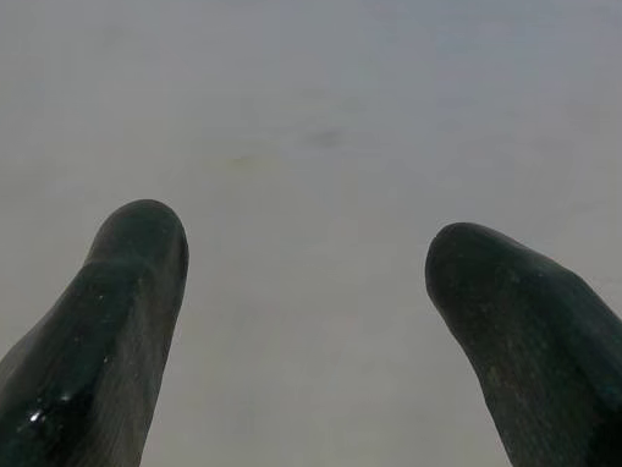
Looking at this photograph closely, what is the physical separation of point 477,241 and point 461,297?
1.0cm

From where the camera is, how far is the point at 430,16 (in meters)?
0.398

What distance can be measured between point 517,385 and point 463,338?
19mm

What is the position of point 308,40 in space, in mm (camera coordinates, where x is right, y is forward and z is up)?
(-3, 411, 156)

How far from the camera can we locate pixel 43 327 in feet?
0.206

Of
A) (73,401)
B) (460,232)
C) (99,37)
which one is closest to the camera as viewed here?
(73,401)

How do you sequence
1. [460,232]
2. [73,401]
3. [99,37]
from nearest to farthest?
[73,401]
[460,232]
[99,37]

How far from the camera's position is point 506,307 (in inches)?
3.12

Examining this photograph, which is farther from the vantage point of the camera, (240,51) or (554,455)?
(240,51)

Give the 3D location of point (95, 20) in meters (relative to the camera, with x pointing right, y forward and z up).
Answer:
(-0.174, 0.398, 0.172)

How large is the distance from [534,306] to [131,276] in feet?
0.187

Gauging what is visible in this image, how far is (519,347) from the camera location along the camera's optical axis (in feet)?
0.248

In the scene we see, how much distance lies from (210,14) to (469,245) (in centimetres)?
37.0

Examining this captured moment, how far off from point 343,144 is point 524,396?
1.317ft

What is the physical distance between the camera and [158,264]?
0.078 meters

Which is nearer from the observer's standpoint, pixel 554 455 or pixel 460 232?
pixel 554 455

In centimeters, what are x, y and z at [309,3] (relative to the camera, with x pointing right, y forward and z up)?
(-0.1, 39.4, 18.0)

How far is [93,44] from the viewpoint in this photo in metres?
0.409

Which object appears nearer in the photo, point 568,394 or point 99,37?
point 568,394

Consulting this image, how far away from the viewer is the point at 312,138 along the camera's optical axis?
0.460 m

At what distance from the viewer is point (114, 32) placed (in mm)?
404

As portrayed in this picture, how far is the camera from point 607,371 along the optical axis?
0.063m
